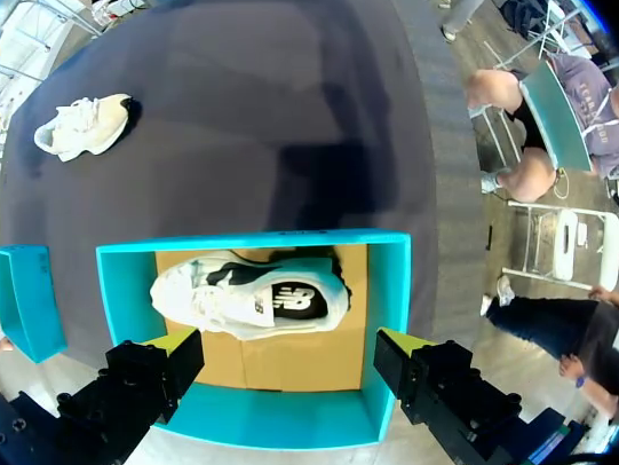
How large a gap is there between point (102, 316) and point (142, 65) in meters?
0.56

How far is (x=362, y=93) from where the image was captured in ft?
1.17

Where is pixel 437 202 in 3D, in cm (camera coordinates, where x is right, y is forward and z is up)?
(21.7, 36.7, 5.2)

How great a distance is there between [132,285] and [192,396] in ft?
0.75

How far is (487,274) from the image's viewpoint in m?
1.20

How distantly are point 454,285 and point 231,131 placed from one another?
0.47m

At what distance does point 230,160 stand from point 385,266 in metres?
0.28

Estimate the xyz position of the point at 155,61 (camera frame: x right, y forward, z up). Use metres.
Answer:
(-0.318, 0.340, 0.374)

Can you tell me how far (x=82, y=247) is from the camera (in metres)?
0.35

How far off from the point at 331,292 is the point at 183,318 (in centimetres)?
20.1

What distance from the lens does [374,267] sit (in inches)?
13.24

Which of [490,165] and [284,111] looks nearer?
[284,111]

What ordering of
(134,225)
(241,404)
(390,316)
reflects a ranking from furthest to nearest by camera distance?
(134,225) → (241,404) → (390,316)

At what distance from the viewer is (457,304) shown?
0.38 m

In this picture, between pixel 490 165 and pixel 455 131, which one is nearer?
pixel 455 131

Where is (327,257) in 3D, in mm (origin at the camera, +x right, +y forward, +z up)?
(28, 362, -37)

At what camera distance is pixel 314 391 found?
1.209 feet

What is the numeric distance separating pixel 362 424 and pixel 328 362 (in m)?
0.13

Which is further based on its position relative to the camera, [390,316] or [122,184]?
[122,184]

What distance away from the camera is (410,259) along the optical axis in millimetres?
232

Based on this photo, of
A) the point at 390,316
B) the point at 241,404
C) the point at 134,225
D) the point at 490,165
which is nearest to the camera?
the point at 390,316

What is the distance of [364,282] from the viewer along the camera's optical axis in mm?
366

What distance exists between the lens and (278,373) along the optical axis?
0.37 m
